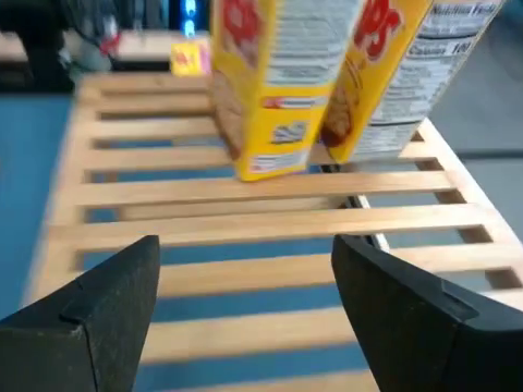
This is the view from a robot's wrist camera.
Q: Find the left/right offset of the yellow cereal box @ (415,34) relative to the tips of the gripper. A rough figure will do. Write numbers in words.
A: Three inches to the right
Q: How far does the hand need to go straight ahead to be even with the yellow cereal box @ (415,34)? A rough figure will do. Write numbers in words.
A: Three inches
